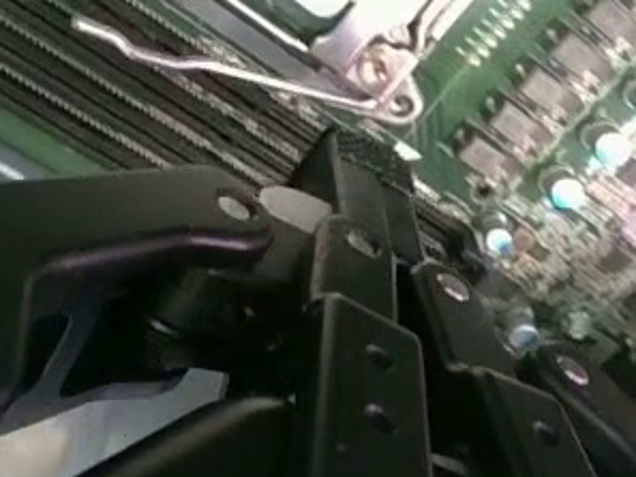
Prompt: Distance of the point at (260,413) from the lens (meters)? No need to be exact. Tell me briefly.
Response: The estimated depth of the point at (260,413) from the camera is 0.09 meters.

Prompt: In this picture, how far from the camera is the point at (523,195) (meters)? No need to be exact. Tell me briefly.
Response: From the viewpoint of this photo, the point at (523,195) is 0.22 meters away.

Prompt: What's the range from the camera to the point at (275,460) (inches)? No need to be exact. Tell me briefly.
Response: In camera coordinates, the point at (275,460) has a depth of 3 inches.

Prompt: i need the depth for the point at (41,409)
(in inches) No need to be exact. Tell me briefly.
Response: Measured from the camera, the point at (41,409) is 4 inches away.

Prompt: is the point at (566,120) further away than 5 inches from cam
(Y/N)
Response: Y

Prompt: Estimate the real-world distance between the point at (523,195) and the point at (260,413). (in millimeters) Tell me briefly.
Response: As the crow flies, the point at (523,195) to the point at (260,413) is 146 millimeters.

